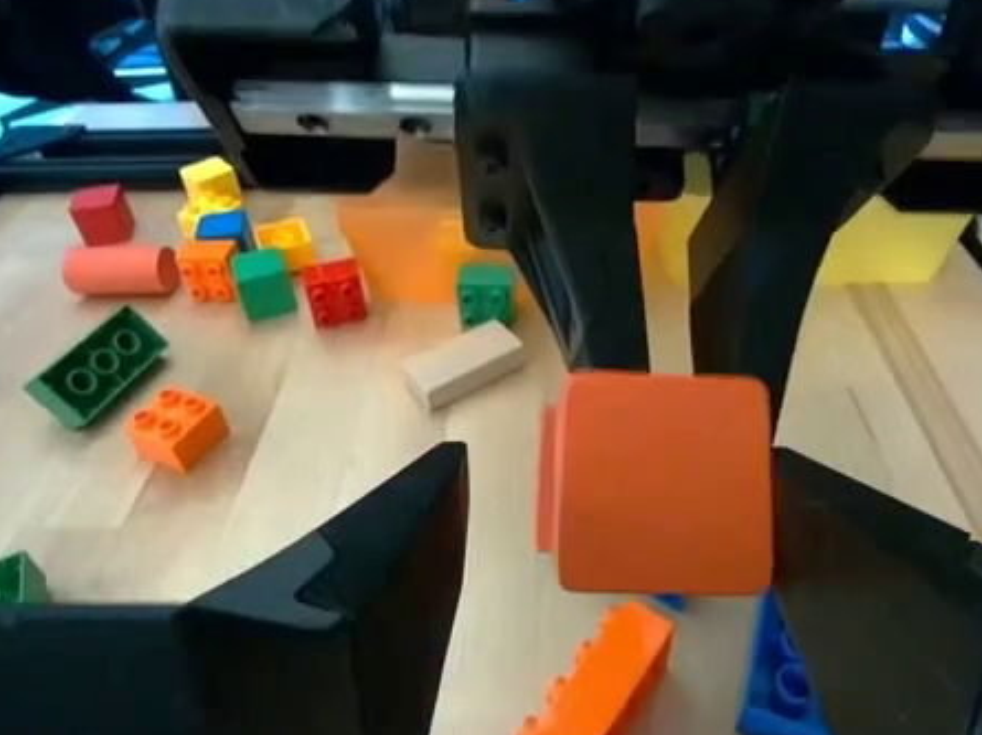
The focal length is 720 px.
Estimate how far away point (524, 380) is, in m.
0.383
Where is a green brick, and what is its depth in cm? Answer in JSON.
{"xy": [104, 367], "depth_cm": 37.5}
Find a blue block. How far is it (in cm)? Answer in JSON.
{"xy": [775, 669], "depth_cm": 24.4}
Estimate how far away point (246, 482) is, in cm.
33.6
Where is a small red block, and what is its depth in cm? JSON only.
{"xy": [104, 217], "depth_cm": 48.8}
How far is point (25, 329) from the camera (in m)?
0.429
